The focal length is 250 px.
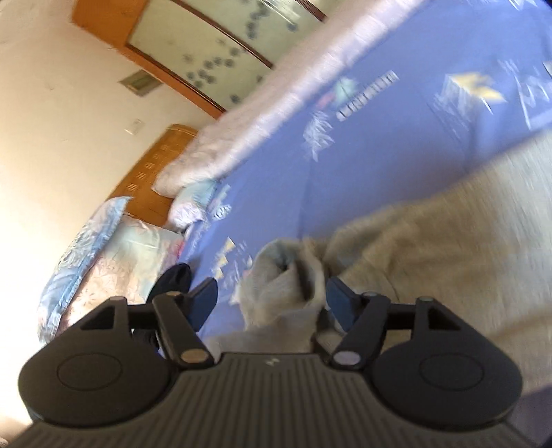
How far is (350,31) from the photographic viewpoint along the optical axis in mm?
610

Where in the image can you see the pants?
[286, 276]

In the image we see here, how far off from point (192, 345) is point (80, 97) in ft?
7.158

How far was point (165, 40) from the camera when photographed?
1.764m

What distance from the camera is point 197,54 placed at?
186.4 centimetres

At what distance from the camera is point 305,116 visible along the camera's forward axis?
0.731m

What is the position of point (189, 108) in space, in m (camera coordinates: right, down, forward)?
(-0.736, -1.041, 2.100)

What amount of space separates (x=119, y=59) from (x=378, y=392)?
2.754m

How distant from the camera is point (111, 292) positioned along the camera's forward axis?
31.56 inches

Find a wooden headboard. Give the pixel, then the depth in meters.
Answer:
[155, 172], 1.499 meters

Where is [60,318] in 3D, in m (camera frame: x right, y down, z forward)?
(-0.779, 0.348, 0.674)

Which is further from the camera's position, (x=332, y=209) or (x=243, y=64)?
(x=243, y=64)

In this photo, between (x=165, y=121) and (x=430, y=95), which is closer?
(x=430, y=95)

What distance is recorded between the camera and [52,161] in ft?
3.756

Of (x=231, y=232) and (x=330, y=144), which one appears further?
(x=231, y=232)

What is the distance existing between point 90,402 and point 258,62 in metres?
2.320

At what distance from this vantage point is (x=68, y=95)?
131.5cm

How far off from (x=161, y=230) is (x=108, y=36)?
2.259 meters

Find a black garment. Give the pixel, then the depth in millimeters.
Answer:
(176,276), 732 millimeters

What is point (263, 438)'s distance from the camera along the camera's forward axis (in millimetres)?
34
